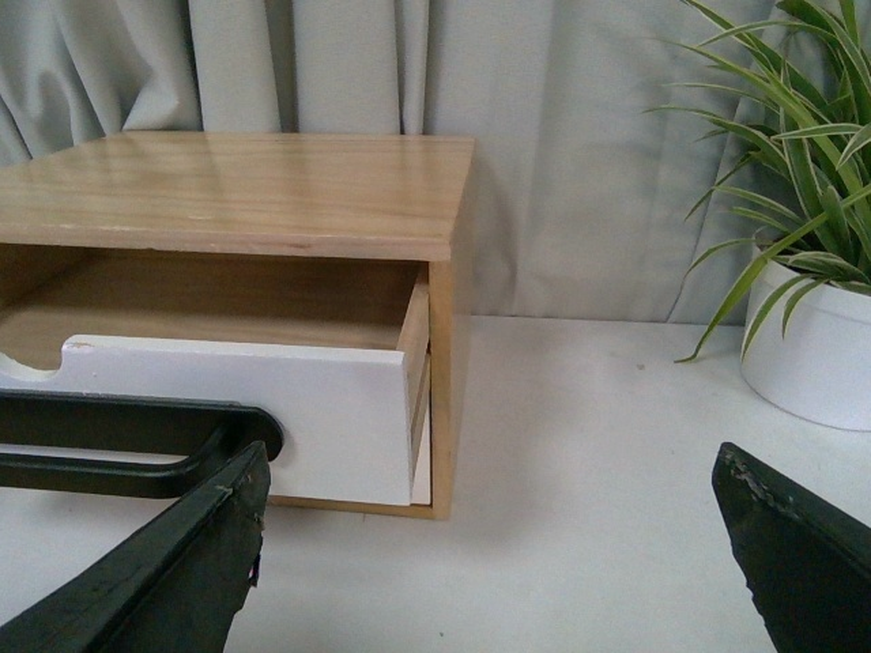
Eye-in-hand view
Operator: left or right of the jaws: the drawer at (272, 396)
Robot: I'm going with left.
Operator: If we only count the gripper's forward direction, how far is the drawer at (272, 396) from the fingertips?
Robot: Roughly 9.9 centimeters.
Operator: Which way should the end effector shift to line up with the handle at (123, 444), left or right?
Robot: Should be left.
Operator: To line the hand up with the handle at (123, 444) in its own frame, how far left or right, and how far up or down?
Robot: Go 14.2 centimeters left and 8.7 centimeters down.
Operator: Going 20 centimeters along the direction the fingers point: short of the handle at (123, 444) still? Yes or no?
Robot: No.
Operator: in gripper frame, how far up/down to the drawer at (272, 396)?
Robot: The gripper should go 6.1 centimeters down.
